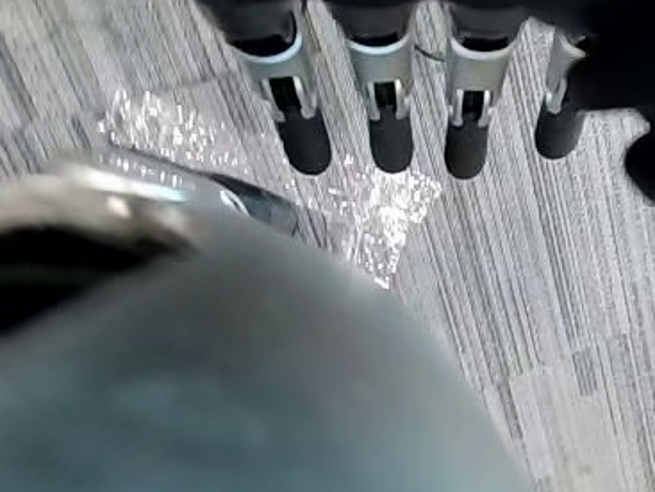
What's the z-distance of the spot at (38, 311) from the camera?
I'd estimate 10.9 centimeters.
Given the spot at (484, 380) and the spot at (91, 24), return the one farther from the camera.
The spot at (484, 380) is more distant.
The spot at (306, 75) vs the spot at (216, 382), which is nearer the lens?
The spot at (216, 382), by the look of it.
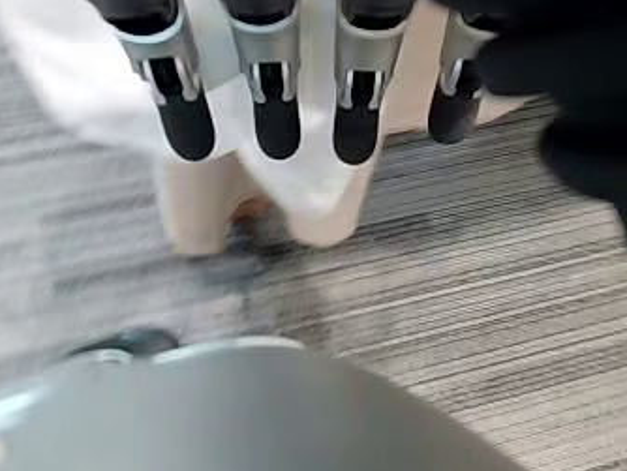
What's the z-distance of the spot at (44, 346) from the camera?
I'd estimate 59.2 centimeters.
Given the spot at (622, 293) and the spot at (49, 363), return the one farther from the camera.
The spot at (622, 293) is more distant.
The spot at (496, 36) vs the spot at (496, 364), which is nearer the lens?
The spot at (496, 36), by the look of it.
